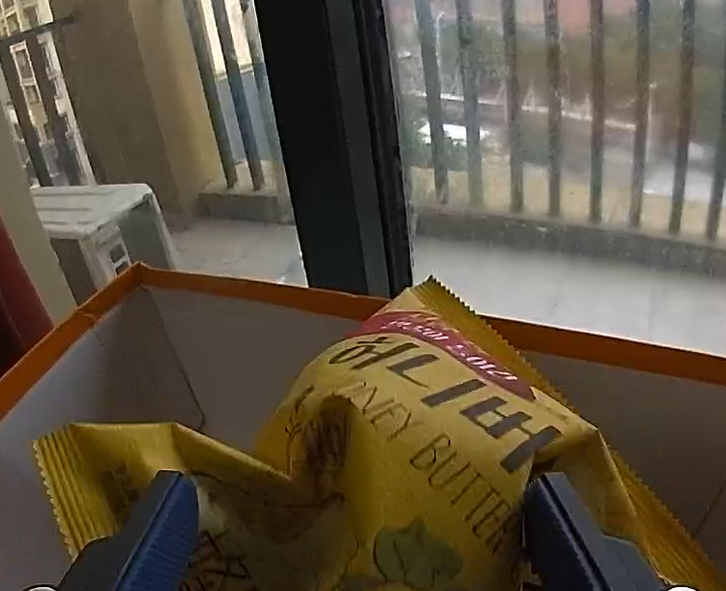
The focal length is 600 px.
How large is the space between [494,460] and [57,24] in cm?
265.2

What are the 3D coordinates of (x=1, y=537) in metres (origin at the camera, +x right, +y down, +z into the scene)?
(-0.162, 0.105, 0.214)

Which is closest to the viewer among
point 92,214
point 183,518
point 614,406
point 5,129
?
point 183,518

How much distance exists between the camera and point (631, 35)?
41.2 centimetres

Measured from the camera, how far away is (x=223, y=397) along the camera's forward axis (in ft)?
1.05

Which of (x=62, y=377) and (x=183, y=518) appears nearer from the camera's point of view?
(x=183, y=518)

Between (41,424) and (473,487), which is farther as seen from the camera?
(41,424)

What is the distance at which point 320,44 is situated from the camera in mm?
449

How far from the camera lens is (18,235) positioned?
41.21 inches

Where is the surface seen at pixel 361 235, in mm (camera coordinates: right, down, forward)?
(-2, -55, 541)

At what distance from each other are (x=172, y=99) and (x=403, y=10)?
2.03m

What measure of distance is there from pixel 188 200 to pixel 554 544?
2.51m

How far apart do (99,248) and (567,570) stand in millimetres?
1476

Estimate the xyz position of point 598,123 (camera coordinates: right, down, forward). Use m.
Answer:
(0.201, -0.149, 0.467)

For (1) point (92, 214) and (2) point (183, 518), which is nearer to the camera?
(2) point (183, 518)

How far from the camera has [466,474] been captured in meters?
0.12

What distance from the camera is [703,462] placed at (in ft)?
0.65

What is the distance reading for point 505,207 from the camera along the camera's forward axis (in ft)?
1.81

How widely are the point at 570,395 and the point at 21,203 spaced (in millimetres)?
1177

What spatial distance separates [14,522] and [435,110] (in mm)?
465

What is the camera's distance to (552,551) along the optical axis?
0.319 ft

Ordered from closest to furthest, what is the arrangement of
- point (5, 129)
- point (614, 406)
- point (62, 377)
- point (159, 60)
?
1. point (614, 406)
2. point (62, 377)
3. point (5, 129)
4. point (159, 60)

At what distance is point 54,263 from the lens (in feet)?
3.79
